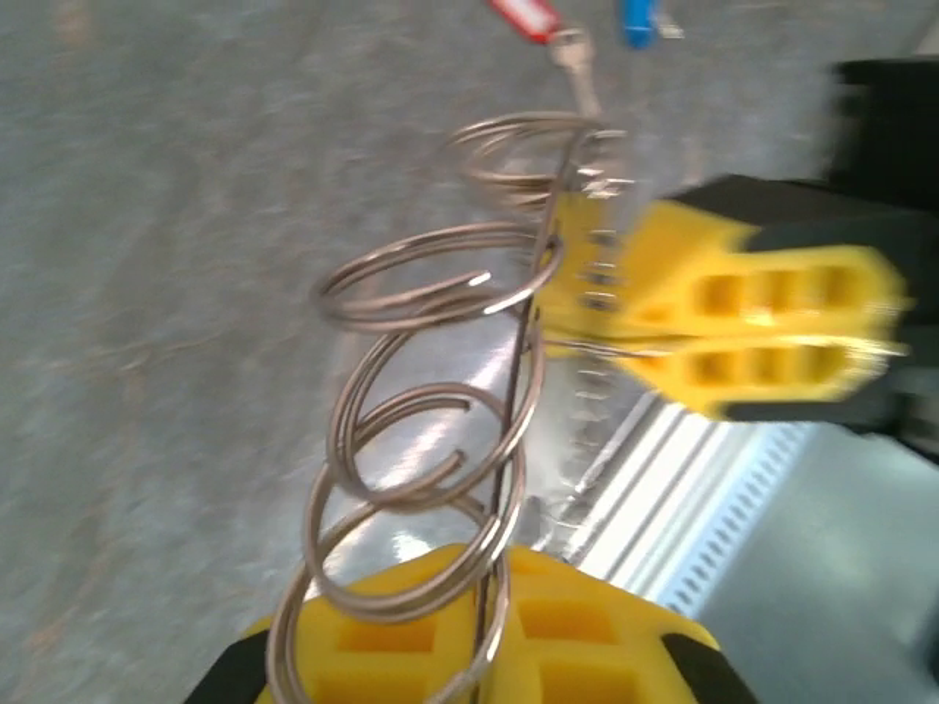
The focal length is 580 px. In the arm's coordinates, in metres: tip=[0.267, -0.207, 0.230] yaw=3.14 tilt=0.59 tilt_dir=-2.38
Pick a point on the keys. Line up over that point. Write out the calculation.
Keys: pixel (575, 62)
Spot straight below the gripper: (286, 402)
Error right in the picture: about 0.179 m
Error up in the picture: about 0.196 m
Picture right, in the arm's axes = (cos(yaw), sin(yaw)) = (cos(3.14), sin(3.14)) = (-1.000, 0.002)
Picture up, in the arm's axes = (-sin(yaw), cos(yaw)) = (-0.002, -1.000)
Move = error right * picture right + error up * picture up = 0.179 * (-1.000, 0.002) + 0.196 * (-0.002, -1.000) = (-0.179, -0.196) m
New position = tip + move = (0.267, -0.207) + (-0.179, -0.196) = (0.088, -0.403) m
Distance to move = sqrt((-0.179)^2 + (-0.196)^2) = 0.265 m
Lined up already (within 0.02 m)? 0.265 >= 0.02, so no
